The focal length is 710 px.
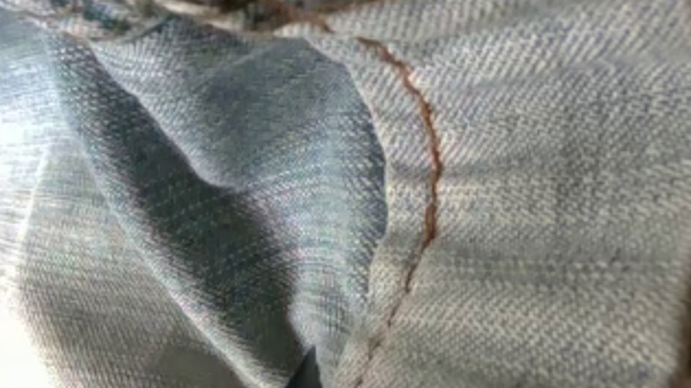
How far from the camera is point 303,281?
120mm

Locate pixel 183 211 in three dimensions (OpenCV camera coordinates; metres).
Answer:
(-0.028, 0.003, 0.131)

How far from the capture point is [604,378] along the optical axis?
6.8cm

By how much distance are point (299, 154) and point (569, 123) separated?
2.02 inches

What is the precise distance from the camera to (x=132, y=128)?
132 millimetres

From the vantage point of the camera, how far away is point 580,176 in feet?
0.232

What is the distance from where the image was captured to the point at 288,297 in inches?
4.88

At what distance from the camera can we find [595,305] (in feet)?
0.228

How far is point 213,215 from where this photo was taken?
0.129 m

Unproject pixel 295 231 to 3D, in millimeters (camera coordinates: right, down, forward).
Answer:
(-8, 6, 119)

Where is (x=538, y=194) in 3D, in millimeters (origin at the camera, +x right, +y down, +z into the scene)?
(20, 0, 73)

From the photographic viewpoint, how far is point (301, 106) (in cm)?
10.8

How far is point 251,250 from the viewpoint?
127 millimetres

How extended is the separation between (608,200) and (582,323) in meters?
0.012
